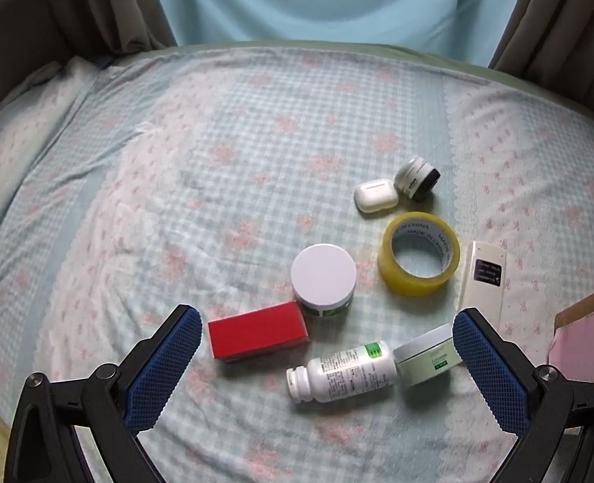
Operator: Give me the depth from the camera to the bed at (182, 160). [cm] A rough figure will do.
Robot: 47 cm
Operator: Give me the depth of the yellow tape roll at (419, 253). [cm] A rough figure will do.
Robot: 36 cm
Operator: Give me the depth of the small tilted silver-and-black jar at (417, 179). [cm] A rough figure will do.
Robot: 36 cm
